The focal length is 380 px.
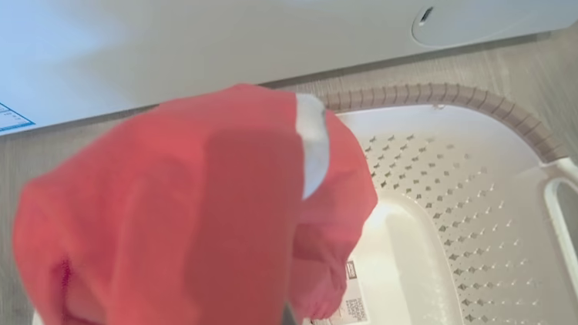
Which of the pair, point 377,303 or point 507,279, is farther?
point 377,303

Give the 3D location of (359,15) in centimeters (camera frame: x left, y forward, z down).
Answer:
(-5.2, 29.9, -11.1)

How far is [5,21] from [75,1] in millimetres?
50

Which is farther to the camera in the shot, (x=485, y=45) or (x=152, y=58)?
(x=485, y=45)

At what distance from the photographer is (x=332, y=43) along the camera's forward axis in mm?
328

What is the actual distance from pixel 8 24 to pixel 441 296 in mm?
380

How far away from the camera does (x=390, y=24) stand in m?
0.319

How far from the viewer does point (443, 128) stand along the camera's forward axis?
251mm

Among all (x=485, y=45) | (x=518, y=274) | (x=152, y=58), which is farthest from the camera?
(x=485, y=45)

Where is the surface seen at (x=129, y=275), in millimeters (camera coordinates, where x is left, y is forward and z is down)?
(26, 60, 19)

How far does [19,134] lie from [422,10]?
429 mm

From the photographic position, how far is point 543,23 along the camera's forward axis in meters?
0.366

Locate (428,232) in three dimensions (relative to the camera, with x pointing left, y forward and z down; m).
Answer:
(-0.117, 0.342, 0.059)

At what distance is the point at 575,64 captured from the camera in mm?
406

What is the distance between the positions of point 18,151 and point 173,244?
0.440 m

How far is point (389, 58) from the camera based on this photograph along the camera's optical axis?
0.375 meters

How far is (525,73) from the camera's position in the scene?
40.4 cm

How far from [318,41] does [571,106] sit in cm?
25.5

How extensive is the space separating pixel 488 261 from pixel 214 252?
10.69 inches

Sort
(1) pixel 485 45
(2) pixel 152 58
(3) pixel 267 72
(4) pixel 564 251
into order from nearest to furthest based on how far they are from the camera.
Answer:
1. (4) pixel 564 251
2. (2) pixel 152 58
3. (3) pixel 267 72
4. (1) pixel 485 45

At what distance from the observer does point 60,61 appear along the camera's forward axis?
273mm

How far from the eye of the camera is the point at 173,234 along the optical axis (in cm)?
6.3

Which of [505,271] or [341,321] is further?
[341,321]
